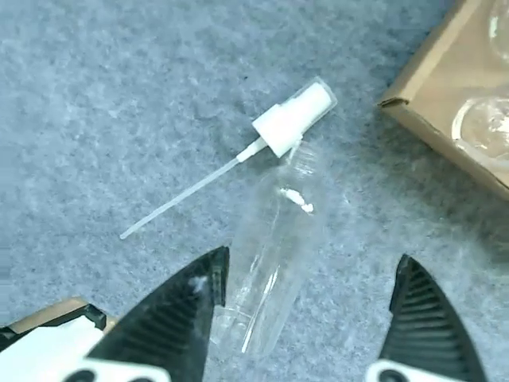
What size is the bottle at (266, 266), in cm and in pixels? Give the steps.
Actual size: about 13.3 cm
Edges: (234, 351), (312, 147)
Size in the image = sqrt((312 - 234)^2 + (351 - 147)^2) = 218 px
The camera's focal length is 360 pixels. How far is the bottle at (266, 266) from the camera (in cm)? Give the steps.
Depth = focal length * actual size / size in the image = 360 * 13.3 / 218 = 22.0 cm
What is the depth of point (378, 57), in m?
0.183
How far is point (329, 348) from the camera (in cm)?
21.3
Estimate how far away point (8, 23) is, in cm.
20.2
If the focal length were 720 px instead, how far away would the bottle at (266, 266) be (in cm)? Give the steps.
Depth = focal length * actual size / size in the image = 720 * 13.3 / 218 = 43.9 cm
